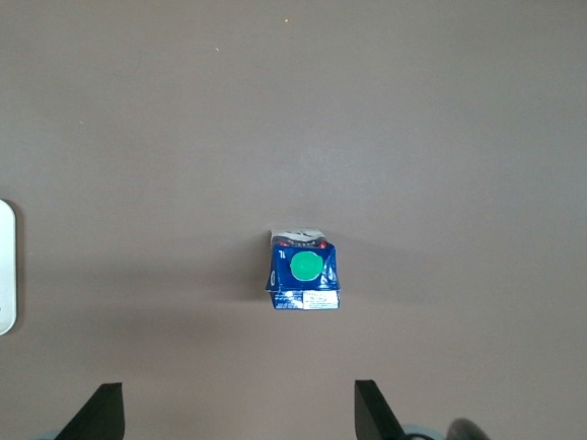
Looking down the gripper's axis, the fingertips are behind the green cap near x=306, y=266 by 0.270 meters.
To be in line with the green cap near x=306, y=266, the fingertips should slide 0.059 meters to the right.
